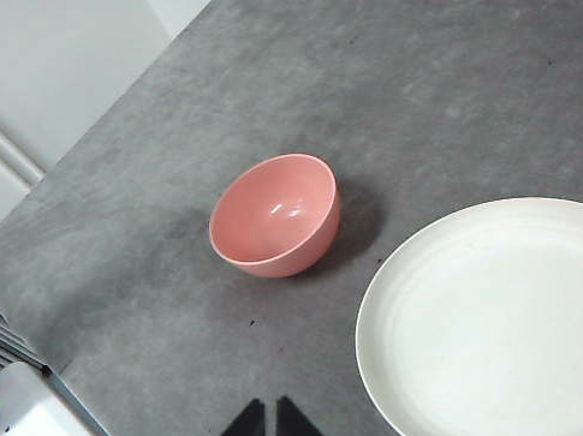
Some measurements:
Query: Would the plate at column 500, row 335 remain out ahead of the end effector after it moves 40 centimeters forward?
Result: No.
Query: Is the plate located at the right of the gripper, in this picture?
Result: Yes.
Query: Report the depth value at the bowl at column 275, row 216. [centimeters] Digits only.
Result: 52.0
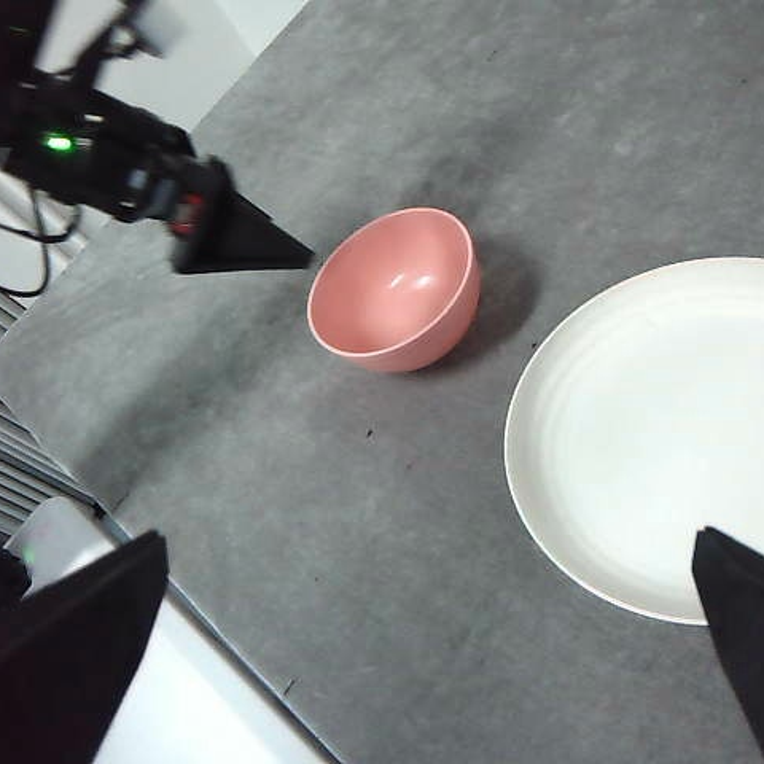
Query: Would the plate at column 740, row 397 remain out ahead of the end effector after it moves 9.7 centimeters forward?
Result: Yes.
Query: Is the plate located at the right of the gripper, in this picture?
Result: Yes.
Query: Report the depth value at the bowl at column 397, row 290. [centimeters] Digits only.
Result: 52.1
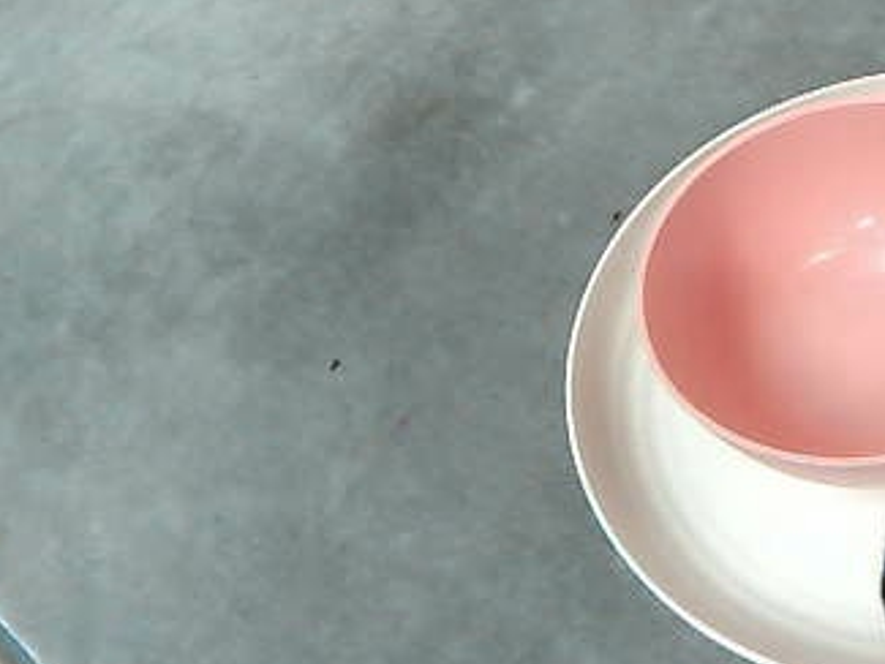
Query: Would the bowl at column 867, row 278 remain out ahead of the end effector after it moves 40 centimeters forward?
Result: No.
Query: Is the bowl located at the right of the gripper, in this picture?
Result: Yes.
